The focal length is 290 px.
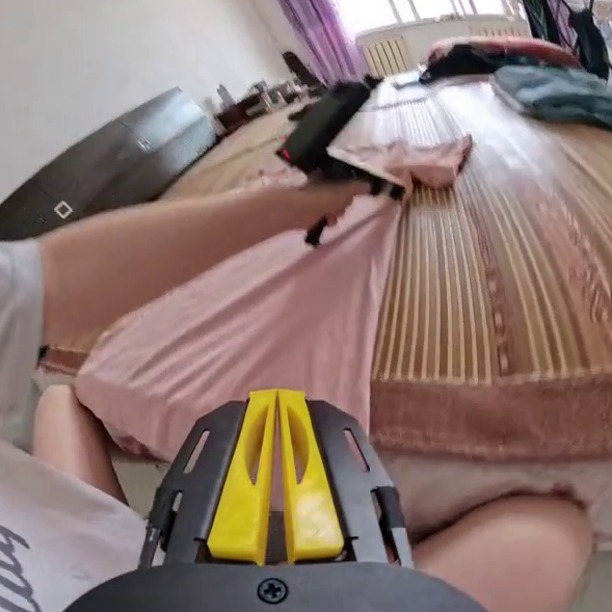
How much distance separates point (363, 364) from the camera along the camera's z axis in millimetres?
288

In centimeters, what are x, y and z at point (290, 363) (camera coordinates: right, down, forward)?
(-1.8, 6.6, 33.4)

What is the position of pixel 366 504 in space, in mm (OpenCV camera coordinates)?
(16, 47, 60)

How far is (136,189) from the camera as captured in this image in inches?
62.59

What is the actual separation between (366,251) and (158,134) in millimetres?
2084

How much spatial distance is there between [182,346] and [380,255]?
33.4cm

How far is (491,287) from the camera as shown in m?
0.29

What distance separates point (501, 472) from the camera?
0.564 feet

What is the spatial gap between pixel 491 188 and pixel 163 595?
0.53 meters

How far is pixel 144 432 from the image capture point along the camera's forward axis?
0.40 m

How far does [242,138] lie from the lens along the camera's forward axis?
156.5cm

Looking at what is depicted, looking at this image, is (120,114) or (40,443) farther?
(120,114)

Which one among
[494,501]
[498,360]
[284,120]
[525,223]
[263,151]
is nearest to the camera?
[494,501]

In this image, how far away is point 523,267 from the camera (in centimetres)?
27.3

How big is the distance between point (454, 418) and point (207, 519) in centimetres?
22.2

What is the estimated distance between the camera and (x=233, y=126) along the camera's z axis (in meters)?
2.30

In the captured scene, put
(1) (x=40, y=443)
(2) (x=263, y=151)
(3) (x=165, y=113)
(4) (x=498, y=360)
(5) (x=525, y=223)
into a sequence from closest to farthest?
(4) (x=498, y=360), (5) (x=525, y=223), (1) (x=40, y=443), (2) (x=263, y=151), (3) (x=165, y=113)

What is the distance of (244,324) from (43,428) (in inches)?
21.37

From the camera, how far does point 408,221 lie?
43.5 centimetres

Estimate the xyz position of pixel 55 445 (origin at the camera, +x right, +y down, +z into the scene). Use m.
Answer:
(-0.520, 0.268, 0.415)

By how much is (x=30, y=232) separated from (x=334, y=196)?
1.59 metres

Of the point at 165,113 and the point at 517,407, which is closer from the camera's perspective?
the point at 517,407

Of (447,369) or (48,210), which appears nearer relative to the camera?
(447,369)
